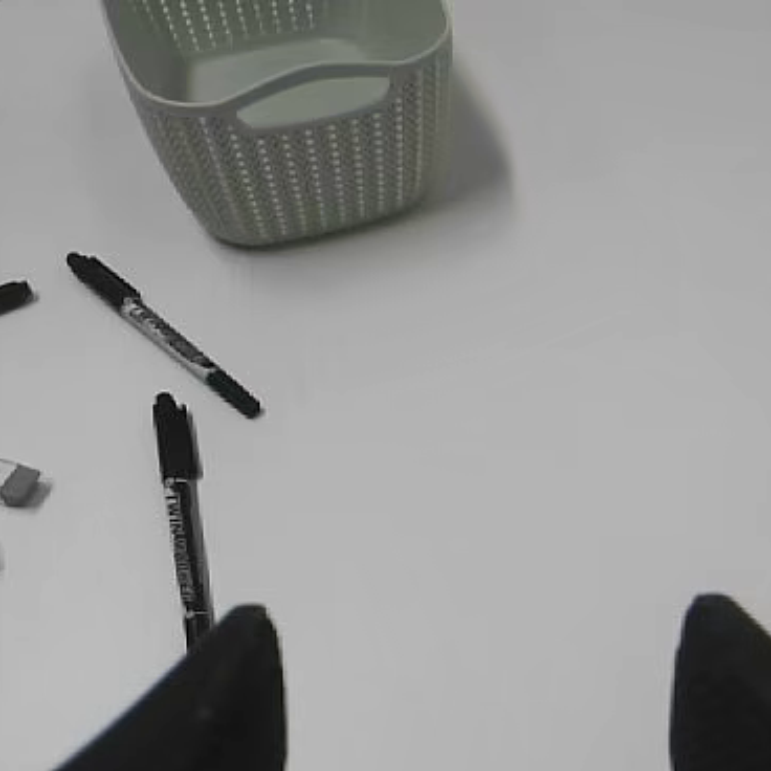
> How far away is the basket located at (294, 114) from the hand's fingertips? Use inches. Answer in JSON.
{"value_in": 17.1}
